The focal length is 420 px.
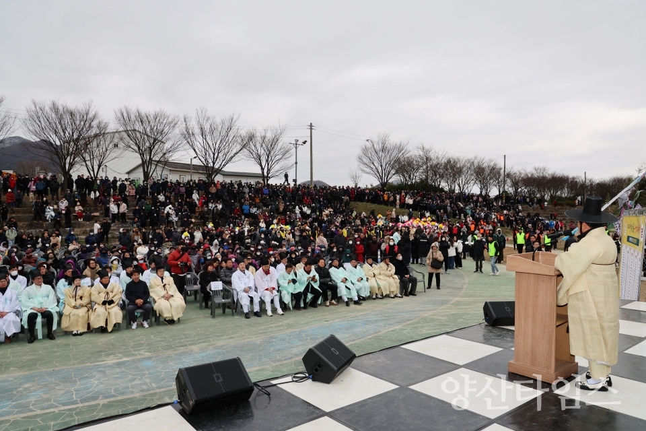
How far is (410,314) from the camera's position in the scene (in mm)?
8977

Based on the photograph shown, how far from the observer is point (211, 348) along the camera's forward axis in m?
6.79

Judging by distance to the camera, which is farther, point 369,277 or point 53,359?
point 369,277

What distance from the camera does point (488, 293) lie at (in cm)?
1193

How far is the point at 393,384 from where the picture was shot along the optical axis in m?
4.70

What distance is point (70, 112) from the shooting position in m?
25.7

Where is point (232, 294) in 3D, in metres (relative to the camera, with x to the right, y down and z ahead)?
(-2.10, 1.84, 9.70)

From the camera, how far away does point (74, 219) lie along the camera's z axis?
19172mm

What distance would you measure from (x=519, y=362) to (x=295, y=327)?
4.44 metres

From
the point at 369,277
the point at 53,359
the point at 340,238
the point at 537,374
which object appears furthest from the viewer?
the point at 340,238

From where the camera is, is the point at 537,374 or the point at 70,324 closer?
the point at 537,374

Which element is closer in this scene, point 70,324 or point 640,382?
point 640,382

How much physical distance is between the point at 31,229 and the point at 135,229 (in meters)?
4.81

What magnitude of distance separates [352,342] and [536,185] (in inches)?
2386

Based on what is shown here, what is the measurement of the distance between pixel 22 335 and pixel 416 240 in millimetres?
14711

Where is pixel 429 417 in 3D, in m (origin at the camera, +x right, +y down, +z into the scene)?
(1.00, 1.89, 3.93)

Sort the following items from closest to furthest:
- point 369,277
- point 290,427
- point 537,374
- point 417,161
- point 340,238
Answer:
point 290,427 < point 537,374 < point 369,277 < point 340,238 < point 417,161

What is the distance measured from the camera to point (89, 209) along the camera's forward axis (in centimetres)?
2020

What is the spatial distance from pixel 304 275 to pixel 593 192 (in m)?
62.7

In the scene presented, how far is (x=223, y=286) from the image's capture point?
987 cm

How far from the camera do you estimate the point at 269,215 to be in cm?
2345

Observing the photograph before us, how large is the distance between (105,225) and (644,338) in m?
17.1

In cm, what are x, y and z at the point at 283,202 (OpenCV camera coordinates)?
(-241, -80, 2558)
